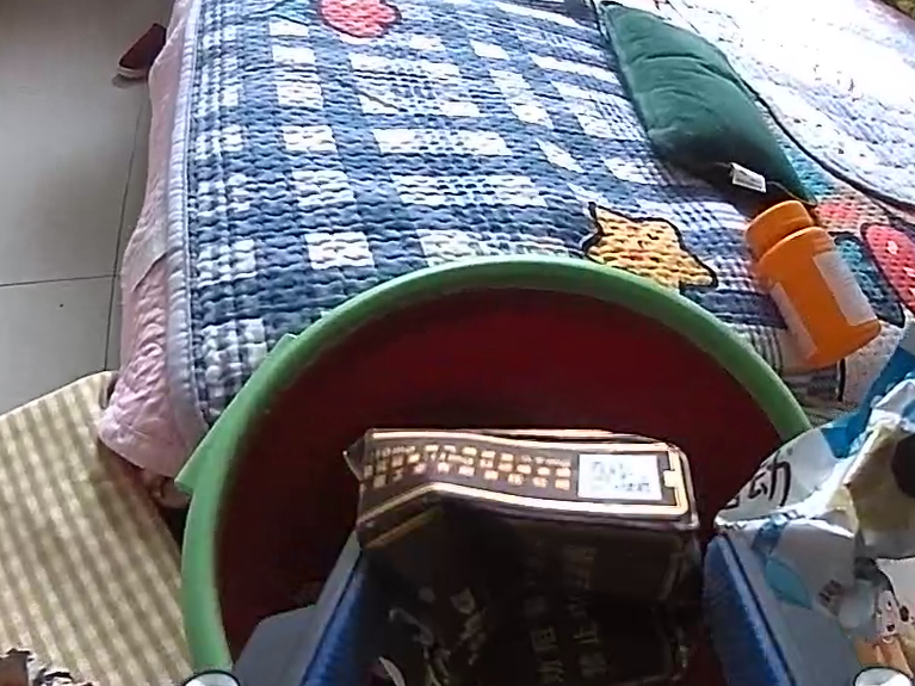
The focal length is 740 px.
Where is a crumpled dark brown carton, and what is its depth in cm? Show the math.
Location: (543, 557)
Opposite edges: (392, 589), (698, 516)
Size in pixels = sqrt((698 - 392)**2 + (589 - 516)**2) = 315 px
Real size ~ 4.9 cm
Distance = focal length * real size / size in pixels = 740 * 4.9 / 315 = 11.5 cm
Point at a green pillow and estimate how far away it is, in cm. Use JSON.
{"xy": [686, 90], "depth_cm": 63.1}
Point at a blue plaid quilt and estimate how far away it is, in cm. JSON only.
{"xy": [434, 90], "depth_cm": 54.7}
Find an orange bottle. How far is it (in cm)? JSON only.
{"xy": [815, 290], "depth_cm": 47.3}
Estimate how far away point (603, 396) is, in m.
0.342
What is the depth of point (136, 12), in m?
1.437
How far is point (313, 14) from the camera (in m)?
0.580
